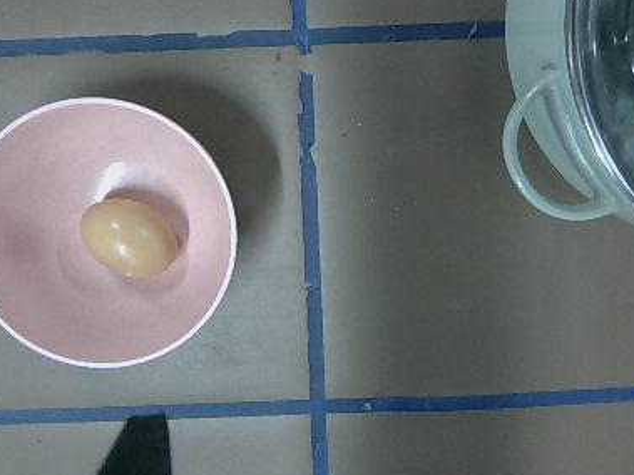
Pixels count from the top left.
(1) Given the gripper's current pointing direction, how far ahead of the fingertips is the egg? In inches, please. Round it. Just the number.
Solution: 11
(2) Q: lateral offset of the bowl at (74, 153) from the end effector's fingertips. In inches, please. Round it. Just the number. Use signs: + is right.
Solution: -7
(3) If the hand keeps moving straight where it points, how far until the fingertips are level with the bowl at (74, 153)? In inches, please. Round it. Just the number.
Solution: 12
(4) Is the egg left or right of the gripper, and by how much? In inches, please. Round it. Just the number. Use signs: + is right.
Solution: -5
